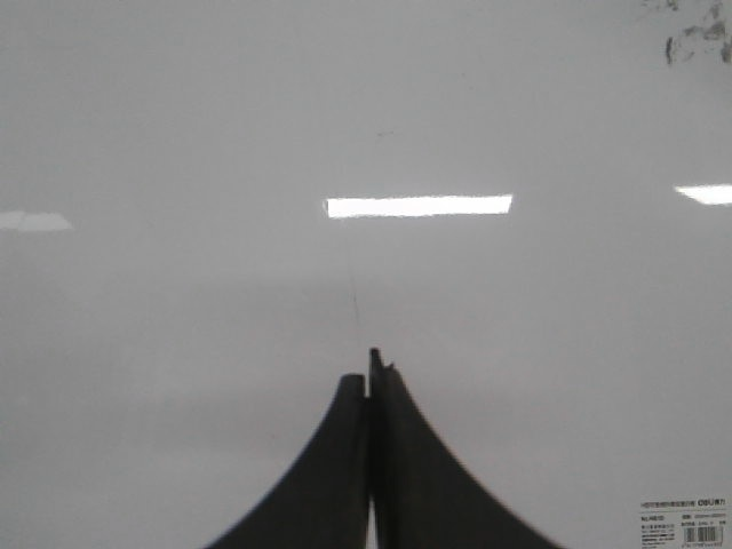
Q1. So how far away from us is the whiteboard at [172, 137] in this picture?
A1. 12.3 inches

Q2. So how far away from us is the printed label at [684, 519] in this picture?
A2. 12.4 inches

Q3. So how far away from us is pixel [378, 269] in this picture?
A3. 12.3 inches

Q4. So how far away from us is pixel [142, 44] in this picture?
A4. 12.3 inches

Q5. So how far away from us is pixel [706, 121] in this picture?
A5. 12.2 inches

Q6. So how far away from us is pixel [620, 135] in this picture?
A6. 12.2 inches

